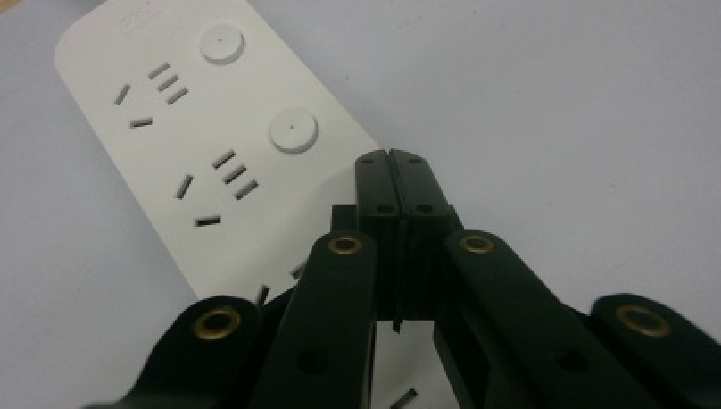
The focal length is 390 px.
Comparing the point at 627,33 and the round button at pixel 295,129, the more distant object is the point at 627,33.
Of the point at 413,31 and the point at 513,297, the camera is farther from the point at 413,31.
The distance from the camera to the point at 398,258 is 0.083 m.
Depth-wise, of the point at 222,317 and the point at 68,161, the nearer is the point at 222,317.
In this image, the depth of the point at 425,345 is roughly 0.090 m.
